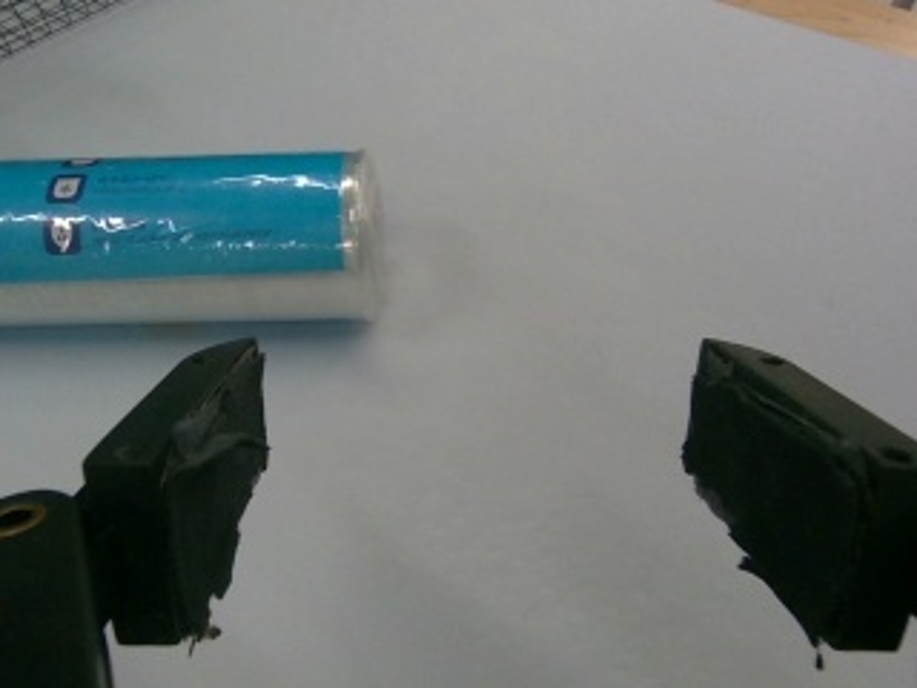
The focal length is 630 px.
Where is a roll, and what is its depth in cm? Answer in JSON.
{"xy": [107, 233], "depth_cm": 19.4}
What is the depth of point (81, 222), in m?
0.194
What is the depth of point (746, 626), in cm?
16.9
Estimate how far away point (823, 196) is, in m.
0.264
